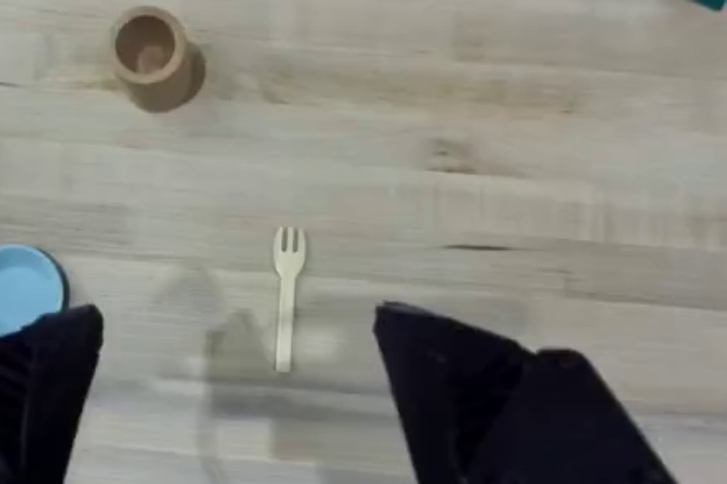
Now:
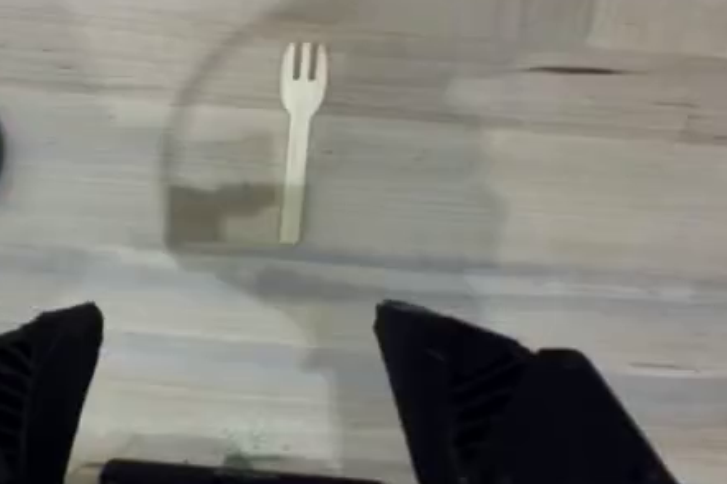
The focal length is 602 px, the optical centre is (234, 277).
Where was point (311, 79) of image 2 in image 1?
[295, 251]
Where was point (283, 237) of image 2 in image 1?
[278, 367]
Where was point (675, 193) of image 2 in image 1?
[571, 334]
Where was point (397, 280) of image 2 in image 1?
[367, 403]
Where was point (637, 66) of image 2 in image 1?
[521, 245]
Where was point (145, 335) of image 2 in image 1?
[164, 453]
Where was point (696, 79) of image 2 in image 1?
[564, 254]
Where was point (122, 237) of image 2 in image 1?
[151, 368]
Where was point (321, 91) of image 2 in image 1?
[302, 259]
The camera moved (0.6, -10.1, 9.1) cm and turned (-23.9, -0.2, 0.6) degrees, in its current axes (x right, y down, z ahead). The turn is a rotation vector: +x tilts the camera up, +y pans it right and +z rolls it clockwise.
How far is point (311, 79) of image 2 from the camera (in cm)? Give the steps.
Match in image 1: (295, 251)
Lens distortion: small
Corrected for the turn = (295, 251) rotated by (23.9, 0.2, -0.6) degrees = (303, -22)
Disparity in y = -22 - 79 = -101 px
Pixels from centre = -22 - 277 = -299 px
Depth = (focal length * move down - pixels from centre * move ahead) / disparity = (602 * (-10.1) - (-299) * 9.1) / (-101) = (-6080.2 - (-2720.9)) / (-101) = -3359.3 / (-101) = 33.3 cm
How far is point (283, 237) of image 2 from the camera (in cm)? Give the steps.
Match in image 1: (278, 367)
Lens distortion: small
Corrected for the turn = (278, 367) rotated by (23.9, 0.2, -0.6) degrees = (281, 111)
Disparity in y = 111 - 237 = -126 px
Pixels from centre = 111 - 277 = -166 px
Depth = (focal length * move down - pixels from centre * move ahead) / disparity = (602 * (-10.1) - (-166) * 9.1) / (-126) = (-6080.2 - (-1510.6)) / (-126) = -4569.6 / (-126) = 36.3 cm
